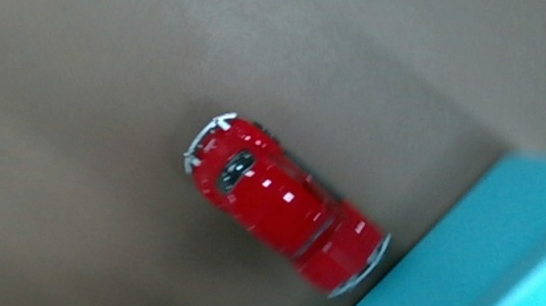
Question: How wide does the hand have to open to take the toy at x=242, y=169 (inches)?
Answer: Close to 1.7 in.

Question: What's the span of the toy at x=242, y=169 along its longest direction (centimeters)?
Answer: around 11.4 cm

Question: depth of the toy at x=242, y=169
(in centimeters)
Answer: That's 24.1 cm.

